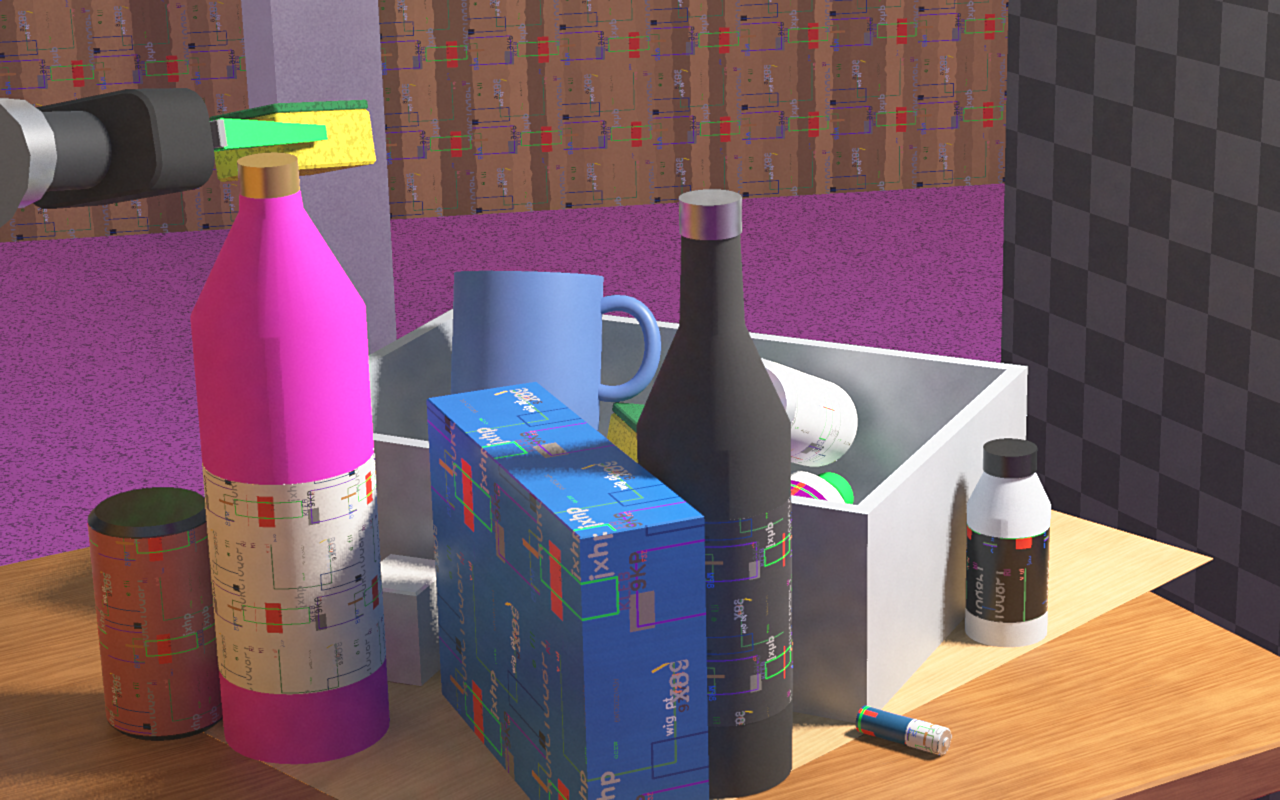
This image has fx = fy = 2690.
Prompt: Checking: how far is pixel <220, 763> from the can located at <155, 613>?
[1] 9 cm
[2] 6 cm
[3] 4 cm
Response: [1] 9 cm

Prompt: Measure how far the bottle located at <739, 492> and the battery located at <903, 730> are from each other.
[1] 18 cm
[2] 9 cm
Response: [1] 18 cm

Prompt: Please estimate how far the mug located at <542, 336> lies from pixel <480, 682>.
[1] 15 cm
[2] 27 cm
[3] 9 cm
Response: [2] 27 cm

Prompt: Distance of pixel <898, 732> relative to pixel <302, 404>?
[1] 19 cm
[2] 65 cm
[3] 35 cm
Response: [3] 35 cm

